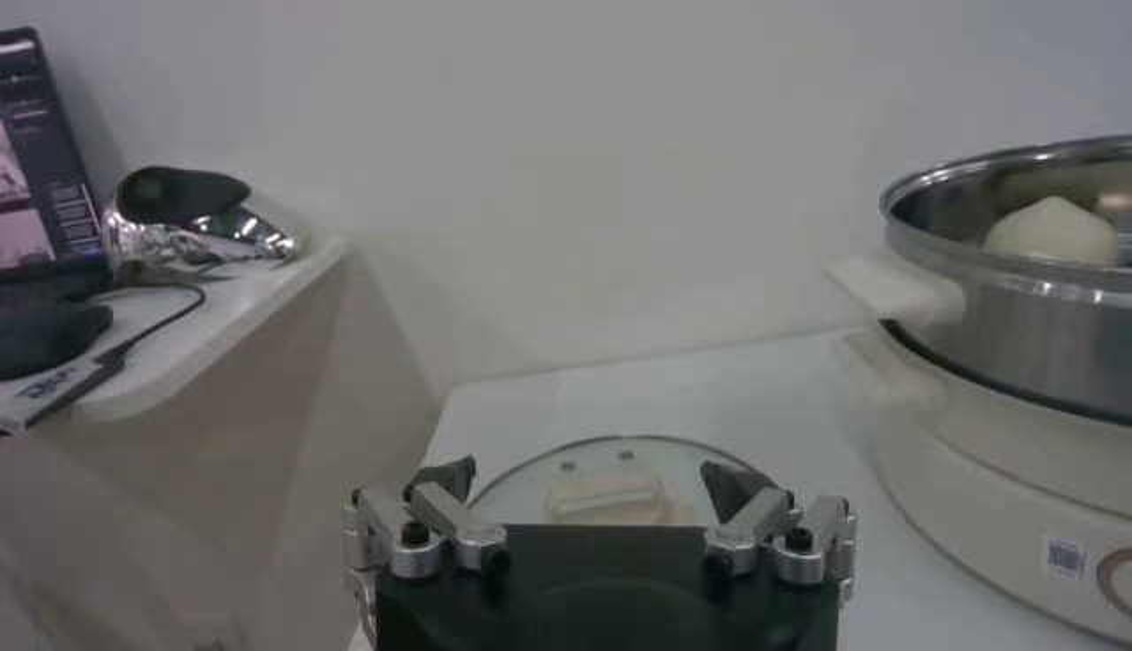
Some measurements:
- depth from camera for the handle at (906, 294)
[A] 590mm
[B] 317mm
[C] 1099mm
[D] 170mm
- [B]
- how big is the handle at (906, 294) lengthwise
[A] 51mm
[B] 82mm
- [B]
